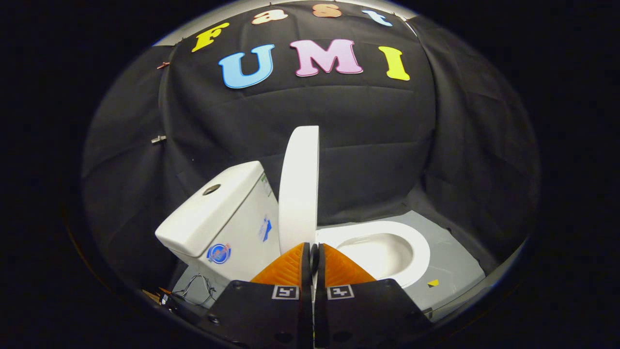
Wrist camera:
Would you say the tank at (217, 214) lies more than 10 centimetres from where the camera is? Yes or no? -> Yes
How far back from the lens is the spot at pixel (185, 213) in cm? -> ~19.2 centimetres
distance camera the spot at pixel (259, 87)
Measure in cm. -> ~58.7 centimetres
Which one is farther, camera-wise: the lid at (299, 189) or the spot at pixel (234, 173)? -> The spot at pixel (234, 173)
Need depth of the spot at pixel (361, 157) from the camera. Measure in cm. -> ~80.2 centimetres
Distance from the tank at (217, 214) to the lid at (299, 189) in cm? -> ~16.4 centimetres
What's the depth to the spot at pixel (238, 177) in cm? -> ~31.4 centimetres
